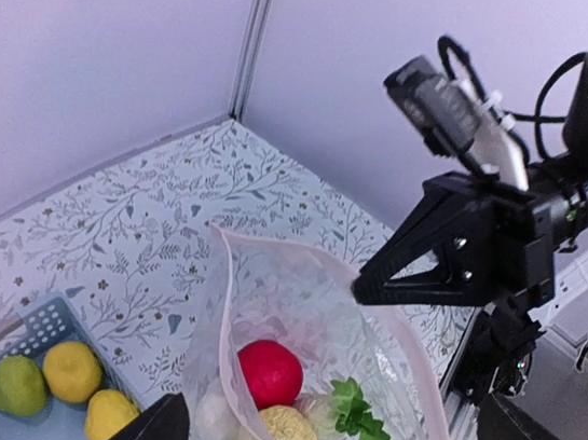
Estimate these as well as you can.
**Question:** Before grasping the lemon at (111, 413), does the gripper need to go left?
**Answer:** Yes

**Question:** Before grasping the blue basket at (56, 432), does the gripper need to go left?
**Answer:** Yes

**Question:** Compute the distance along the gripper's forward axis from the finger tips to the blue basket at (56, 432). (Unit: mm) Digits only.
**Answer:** 109

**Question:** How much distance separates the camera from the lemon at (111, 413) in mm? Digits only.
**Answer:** 303

